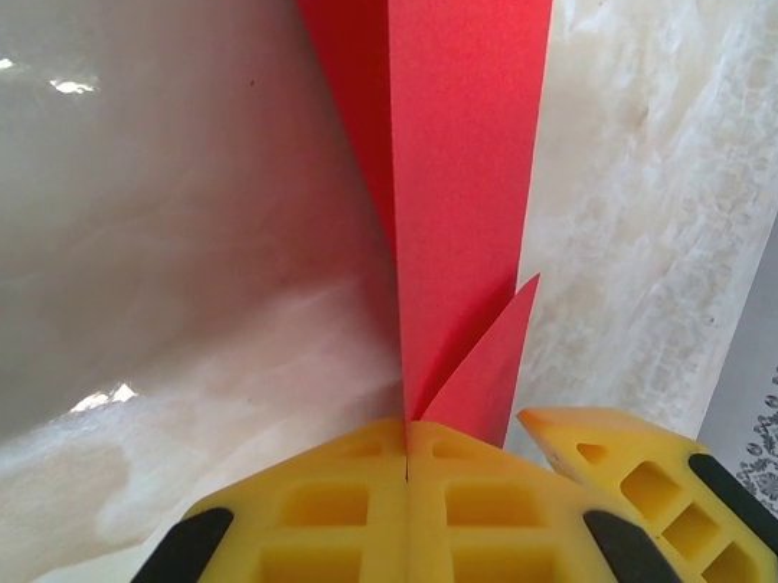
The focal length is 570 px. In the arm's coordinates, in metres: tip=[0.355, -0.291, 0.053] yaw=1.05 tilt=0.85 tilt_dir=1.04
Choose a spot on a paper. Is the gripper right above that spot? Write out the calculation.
Paper: pixel (457, 136)
Where the gripper would land: (273, 356)
Offset right in the image ≈ 0.038 m
Offset up in the image ≈ 0.040 m
Image right, in the arm's axes = (cos(yaw), sin(yaw)) = (cos(1.05), sin(1.05)) = (0.498, 0.867)
Image up, in the arm's axes = (-sin(yaw), cos(yaw)) = (-0.867, 0.498)
Move = offset right · image right + offset up · image up = 0.038 · (0.498, 0.867) + 0.040 · (-0.867, 0.498) = (-0.016, 0.053) m
Target = tip + move = (0.355, -0.291) + (-0.016, 0.053) = (0.339, -0.238) m
Distance to move = √((-0.016)² + 0.053²) = 0.055 m
Lined up (within 0.02 m)? 0.055 ≥ 0.02, so no
